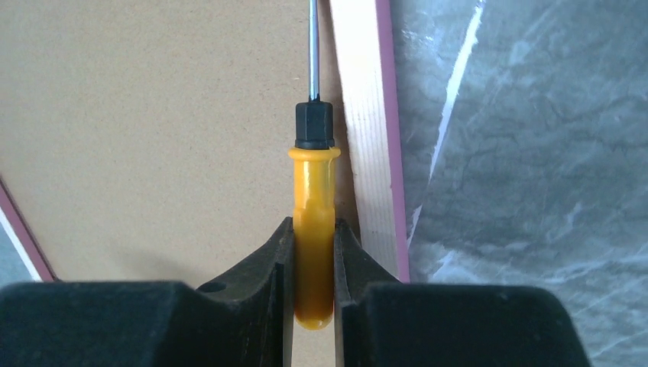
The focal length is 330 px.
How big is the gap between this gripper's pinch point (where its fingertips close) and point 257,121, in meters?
0.053

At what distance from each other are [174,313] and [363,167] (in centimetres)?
10.3

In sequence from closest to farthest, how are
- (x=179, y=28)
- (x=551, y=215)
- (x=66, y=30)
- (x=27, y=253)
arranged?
(x=551, y=215)
(x=179, y=28)
(x=66, y=30)
(x=27, y=253)

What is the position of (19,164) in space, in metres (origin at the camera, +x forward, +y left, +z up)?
(0.247, 0.234, 0.014)

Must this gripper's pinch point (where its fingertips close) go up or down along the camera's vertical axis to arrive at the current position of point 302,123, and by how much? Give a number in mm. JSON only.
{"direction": "up", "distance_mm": 39}

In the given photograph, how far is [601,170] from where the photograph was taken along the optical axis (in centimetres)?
11.2

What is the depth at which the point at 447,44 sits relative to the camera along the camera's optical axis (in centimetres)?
11.6

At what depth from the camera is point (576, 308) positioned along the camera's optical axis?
13.5cm

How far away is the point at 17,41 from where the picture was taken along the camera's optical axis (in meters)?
0.191

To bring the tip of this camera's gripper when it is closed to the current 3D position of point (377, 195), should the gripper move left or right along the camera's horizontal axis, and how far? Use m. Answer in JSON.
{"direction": "right", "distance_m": 0.025}

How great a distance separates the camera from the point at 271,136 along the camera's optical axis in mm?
149

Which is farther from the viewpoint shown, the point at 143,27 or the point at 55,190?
the point at 55,190

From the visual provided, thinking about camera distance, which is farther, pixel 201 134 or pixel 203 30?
pixel 201 134

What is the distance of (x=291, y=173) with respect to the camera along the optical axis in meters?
0.153

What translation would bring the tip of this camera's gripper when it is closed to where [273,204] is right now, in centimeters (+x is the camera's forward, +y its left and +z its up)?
(1.6, 2.2, 0.7)

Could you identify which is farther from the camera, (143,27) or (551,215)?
(143,27)

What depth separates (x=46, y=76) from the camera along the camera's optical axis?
0.194 meters

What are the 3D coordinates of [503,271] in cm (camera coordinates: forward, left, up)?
(14.1, -7.4, -3.8)

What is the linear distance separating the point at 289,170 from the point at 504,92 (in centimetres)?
9.2

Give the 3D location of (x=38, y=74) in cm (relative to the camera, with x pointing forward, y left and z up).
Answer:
(19.6, 17.4, 6.4)

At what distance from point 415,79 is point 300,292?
9.0 cm

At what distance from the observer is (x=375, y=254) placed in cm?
14.8

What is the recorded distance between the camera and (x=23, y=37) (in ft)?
0.617

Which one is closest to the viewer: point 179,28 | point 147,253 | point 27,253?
point 179,28

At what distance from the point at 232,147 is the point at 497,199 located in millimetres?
119

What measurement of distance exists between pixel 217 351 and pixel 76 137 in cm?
21.8

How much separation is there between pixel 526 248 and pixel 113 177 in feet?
0.756
